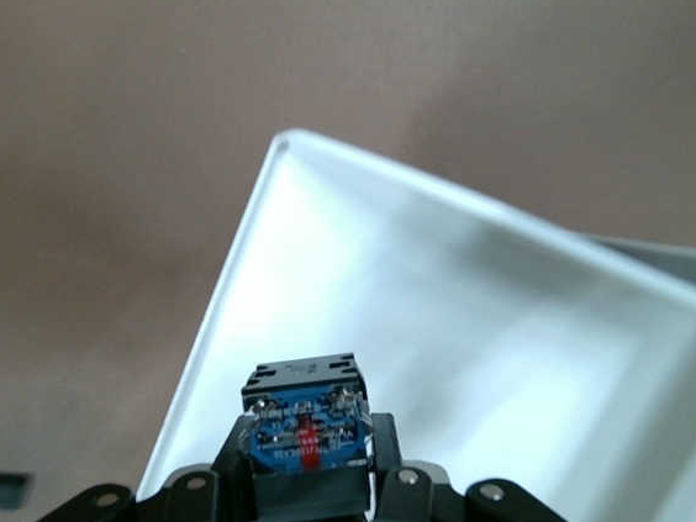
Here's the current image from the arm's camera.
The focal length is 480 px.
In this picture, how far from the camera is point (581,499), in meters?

I'd say 0.308 m.

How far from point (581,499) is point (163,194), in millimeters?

Approximately 353 mm.

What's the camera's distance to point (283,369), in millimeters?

Estimated at 151 mm.

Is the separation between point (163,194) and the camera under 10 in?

no

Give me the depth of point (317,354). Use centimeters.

I'd say 30.2 cm.

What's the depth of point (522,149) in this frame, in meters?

Depth: 0.334 m.

